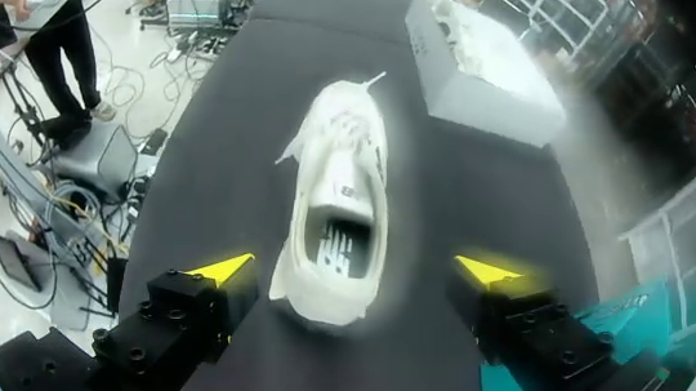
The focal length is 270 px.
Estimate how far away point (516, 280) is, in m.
0.07
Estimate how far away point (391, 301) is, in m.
0.25
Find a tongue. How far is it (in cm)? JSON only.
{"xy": [342, 196], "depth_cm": 20.9}
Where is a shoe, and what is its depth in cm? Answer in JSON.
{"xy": [333, 256], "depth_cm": 18.1}
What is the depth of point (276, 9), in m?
0.53
